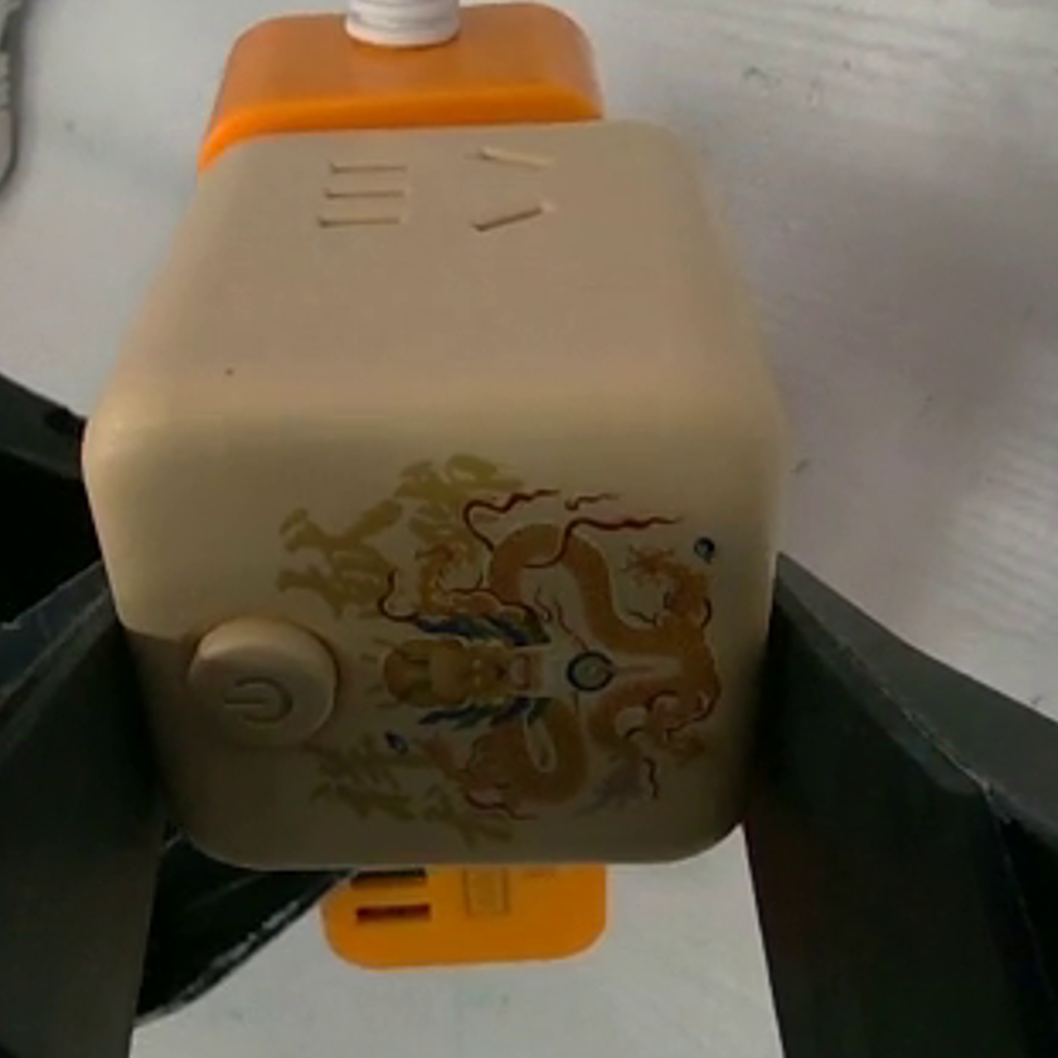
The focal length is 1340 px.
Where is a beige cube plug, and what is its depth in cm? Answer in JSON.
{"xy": [437, 464], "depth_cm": 10.5}
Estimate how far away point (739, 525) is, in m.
0.107
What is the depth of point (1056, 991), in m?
0.063
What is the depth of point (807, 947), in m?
0.111
